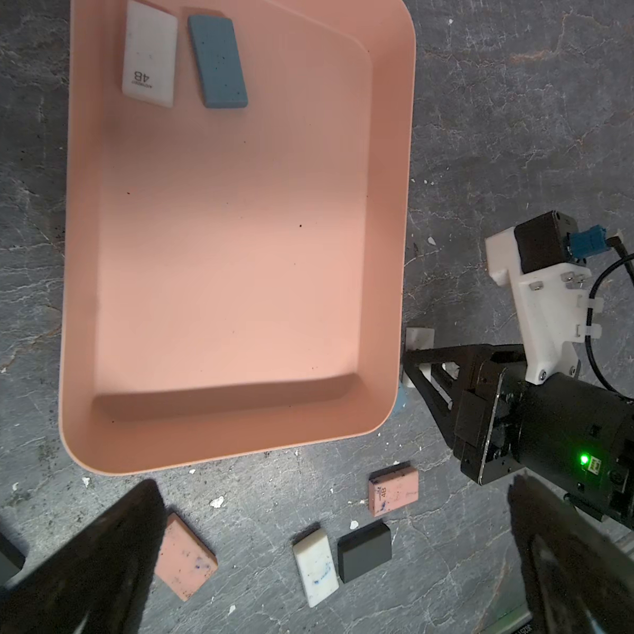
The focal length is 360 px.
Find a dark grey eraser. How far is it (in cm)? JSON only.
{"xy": [362, 547], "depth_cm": 27.2}
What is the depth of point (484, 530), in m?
0.35
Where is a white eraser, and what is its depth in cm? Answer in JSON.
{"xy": [151, 27], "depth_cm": 19.0}
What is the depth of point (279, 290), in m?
0.24
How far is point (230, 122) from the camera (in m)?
0.22
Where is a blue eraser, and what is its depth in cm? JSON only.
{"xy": [214, 45], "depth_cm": 20.3}
